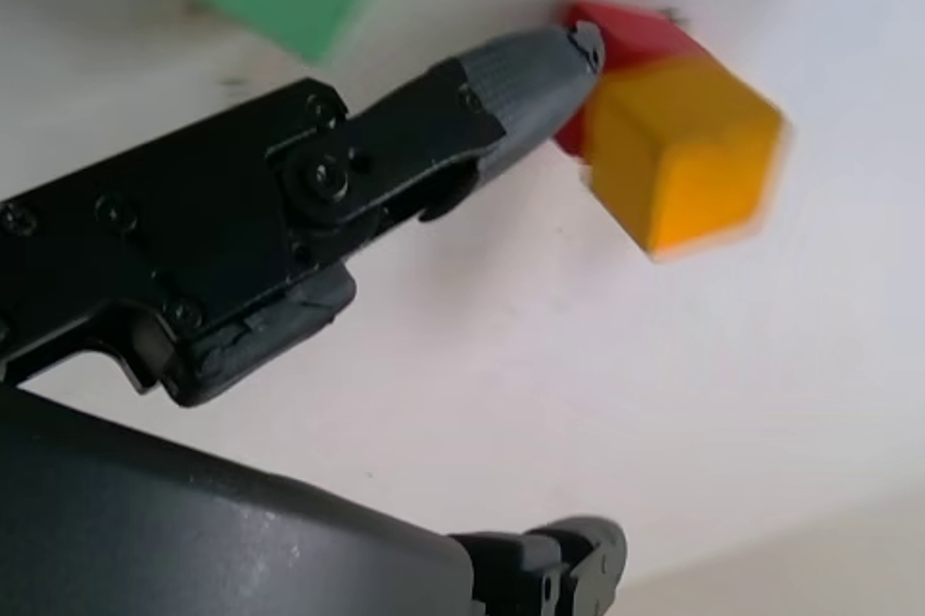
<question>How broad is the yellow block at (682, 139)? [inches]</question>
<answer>2.5 inches</answer>
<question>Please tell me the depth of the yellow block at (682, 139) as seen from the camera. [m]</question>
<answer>Depth: 0.246 metres.</answer>
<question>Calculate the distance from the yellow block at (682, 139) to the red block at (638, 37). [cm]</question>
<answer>5.9 centimetres</answer>
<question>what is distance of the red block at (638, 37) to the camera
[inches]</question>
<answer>The camera is 11.0 inches from the red block at (638, 37).</answer>
